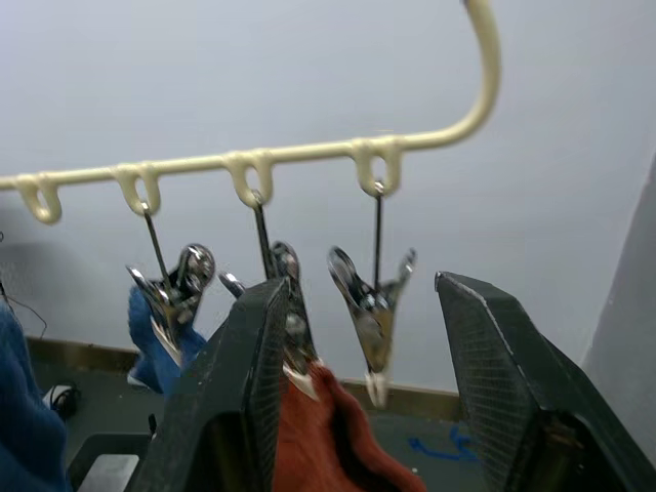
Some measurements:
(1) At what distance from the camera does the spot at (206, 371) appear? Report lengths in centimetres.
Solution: Around 6.7 centimetres
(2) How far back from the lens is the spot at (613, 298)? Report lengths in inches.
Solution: Around 30.6 inches
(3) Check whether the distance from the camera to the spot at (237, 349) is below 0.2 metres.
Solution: Yes
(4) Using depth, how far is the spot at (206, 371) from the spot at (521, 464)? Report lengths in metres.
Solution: Around 0.054 metres
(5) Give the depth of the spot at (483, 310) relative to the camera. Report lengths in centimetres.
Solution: Around 7.8 centimetres
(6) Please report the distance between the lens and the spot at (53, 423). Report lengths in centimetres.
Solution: Around 25.3 centimetres
